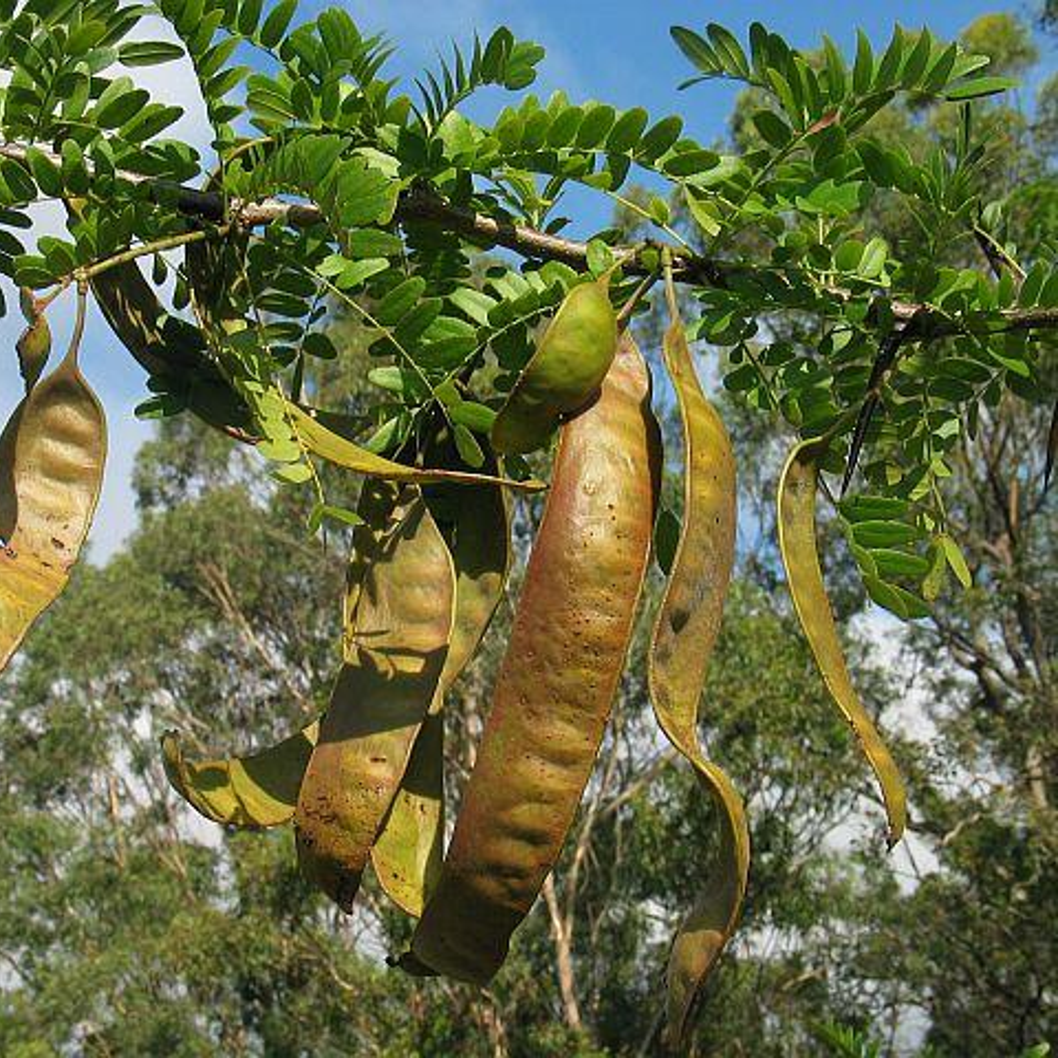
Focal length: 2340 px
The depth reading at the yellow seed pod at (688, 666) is 666 mm.
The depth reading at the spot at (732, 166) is 823 mm.
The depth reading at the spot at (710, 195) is 824 mm.
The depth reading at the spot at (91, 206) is 765 mm.
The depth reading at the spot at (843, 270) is 819 mm.
